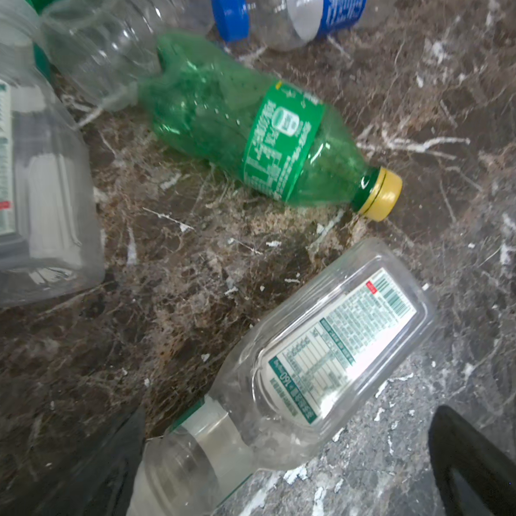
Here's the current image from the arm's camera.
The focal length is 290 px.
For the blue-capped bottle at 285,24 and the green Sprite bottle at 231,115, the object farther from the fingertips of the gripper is the blue-capped bottle.
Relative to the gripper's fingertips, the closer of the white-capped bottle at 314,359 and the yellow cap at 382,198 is the white-capped bottle.
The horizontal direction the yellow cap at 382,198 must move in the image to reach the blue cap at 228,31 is left.
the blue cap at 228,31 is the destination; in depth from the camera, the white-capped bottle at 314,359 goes farther
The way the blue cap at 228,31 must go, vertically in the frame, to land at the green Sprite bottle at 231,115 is down.
